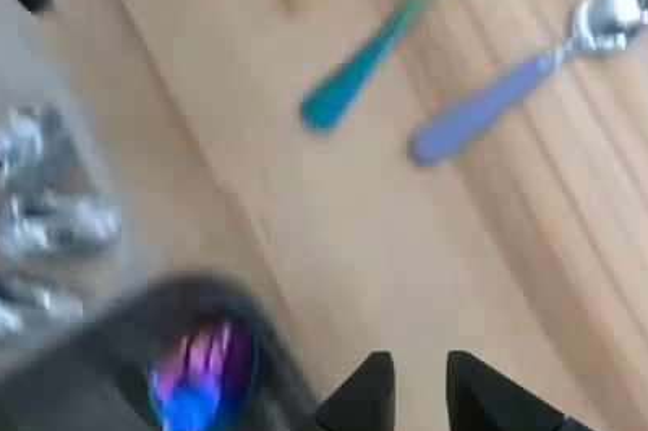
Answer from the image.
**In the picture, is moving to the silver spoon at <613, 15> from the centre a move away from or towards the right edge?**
Towards

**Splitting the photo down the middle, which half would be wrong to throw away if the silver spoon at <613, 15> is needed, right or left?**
Right

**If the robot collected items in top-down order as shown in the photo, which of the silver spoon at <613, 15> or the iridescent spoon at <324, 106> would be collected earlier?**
The silver spoon

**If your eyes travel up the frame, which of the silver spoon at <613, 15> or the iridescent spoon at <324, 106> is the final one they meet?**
The silver spoon

